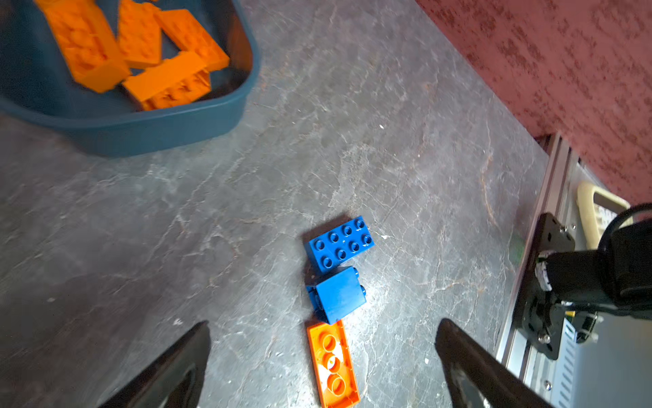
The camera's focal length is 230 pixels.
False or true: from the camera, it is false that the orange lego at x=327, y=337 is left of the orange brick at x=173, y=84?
true
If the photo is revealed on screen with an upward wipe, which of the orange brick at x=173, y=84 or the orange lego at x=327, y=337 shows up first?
the orange lego
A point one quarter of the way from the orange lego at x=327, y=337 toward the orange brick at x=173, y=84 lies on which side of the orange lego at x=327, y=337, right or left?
left
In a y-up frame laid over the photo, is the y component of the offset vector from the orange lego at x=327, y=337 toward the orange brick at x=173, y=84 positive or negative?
positive
